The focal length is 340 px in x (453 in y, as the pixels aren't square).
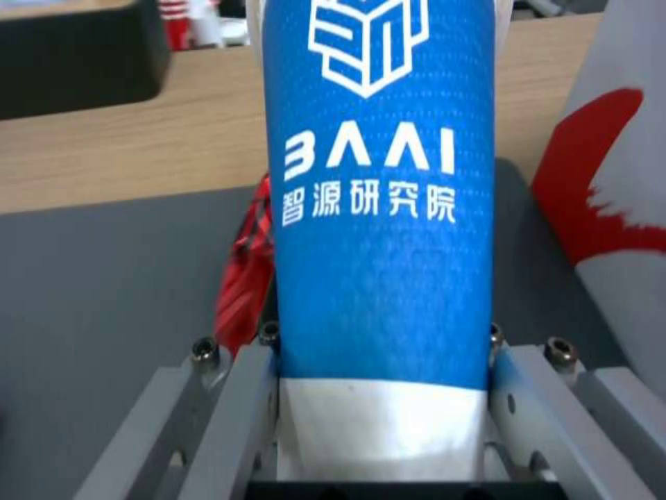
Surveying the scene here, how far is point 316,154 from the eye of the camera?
0.086 m

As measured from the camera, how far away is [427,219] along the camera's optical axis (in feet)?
0.269

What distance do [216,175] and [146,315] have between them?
0.124 m

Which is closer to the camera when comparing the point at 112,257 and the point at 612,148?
the point at 612,148

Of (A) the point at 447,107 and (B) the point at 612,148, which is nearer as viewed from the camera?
(A) the point at 447,107

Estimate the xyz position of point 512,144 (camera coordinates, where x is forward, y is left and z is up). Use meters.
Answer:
(0.328, -0.175, 0.079)

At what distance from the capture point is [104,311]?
23.8 cm

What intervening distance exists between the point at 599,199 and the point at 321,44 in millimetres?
206

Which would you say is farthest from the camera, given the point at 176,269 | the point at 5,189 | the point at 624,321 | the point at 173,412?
the point at 5,189

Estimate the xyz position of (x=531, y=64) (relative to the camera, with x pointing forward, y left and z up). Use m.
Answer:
(0.417, -0.246, 0.175)

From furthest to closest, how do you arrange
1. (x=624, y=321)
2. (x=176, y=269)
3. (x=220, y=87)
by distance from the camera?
1. (x=220, y=87)
2. (x=176, y=269)
3. (x=624, y=321)

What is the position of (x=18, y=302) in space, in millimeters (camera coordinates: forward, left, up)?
(245, 232, -28)

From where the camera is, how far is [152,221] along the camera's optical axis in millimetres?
287

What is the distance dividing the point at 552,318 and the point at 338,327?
203 mm

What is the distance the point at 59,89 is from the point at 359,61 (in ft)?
1.470

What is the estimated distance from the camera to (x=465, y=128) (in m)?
0.087

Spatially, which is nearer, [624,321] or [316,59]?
[316,59]

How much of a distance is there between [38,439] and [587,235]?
1.142 ft

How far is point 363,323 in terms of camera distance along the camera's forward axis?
0.264 feet

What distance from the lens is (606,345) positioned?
0.690ft

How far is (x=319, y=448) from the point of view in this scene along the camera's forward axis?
81mm

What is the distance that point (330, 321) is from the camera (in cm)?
8.3

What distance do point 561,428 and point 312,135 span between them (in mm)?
72
